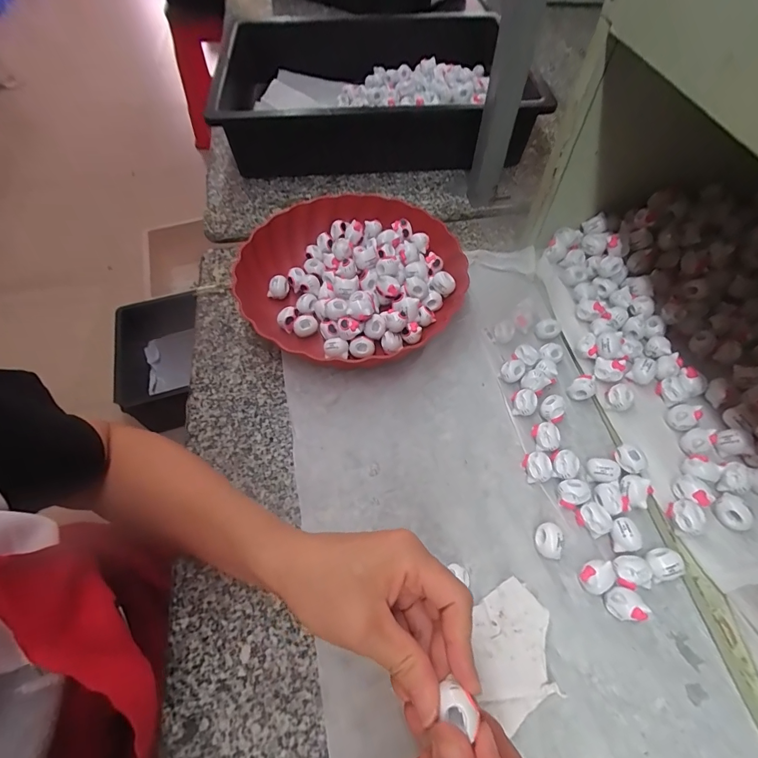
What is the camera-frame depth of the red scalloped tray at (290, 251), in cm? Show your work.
Edges: (232, 280), (470, 280)
True span across the line of sight ≈ 27.1 cm
Span in the image = 470 - 232 = 238 px
Focal length ≈ 400 px
Depth = focal length · true span / span in the image = 400 · 27.1 / 238 = 45.5 cm
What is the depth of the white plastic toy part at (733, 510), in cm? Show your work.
Edges: (718, 497), (750, 529)
True span across the line of sight ≈ 3.5 cm
Span in the image = √((750 - 718)² + (529 - 497)²) = 45 px
Depth = focal length · true span / span in the image = 400 · 3.5 / 45 = 31.1 cm
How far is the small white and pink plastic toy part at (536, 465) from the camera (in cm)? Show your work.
Edges: (537, 450), (537, 483)
True span across the line of sight ≈ 2.9 cm
Span in the image = 483 - 450 = 33 px
Depth = focal length · true span / span in the image = 400 · 2.9 / 33 = 35.2 cm
